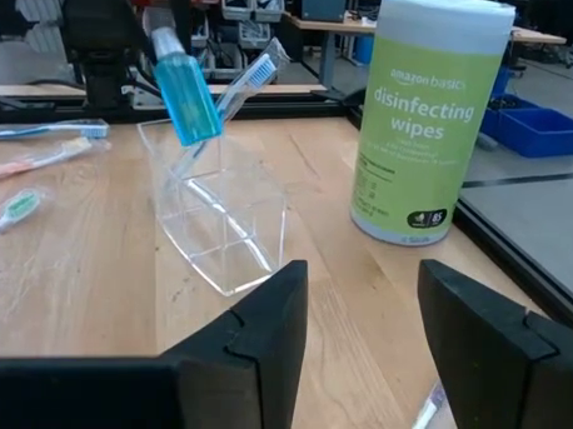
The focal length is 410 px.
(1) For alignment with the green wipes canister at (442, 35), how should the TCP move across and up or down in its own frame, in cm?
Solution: 7 cm right, 7 cm up
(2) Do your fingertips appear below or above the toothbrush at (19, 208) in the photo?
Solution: below
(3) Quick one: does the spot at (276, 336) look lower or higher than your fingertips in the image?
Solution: lower
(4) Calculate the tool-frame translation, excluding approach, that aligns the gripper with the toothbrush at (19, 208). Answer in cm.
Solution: 29 cm left, 7 cm down
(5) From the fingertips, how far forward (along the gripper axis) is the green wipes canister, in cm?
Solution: 22 cm
